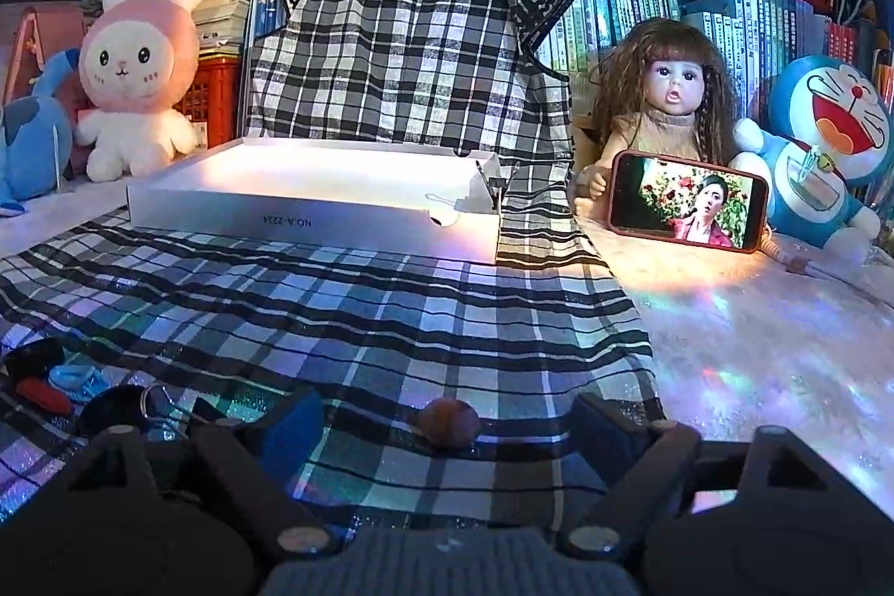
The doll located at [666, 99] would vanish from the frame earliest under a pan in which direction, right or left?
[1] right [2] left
[2]
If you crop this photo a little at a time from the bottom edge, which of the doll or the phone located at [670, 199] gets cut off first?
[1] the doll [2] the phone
[2]
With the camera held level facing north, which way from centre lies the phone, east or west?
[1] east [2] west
[1]
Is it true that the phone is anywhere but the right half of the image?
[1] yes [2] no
[2]
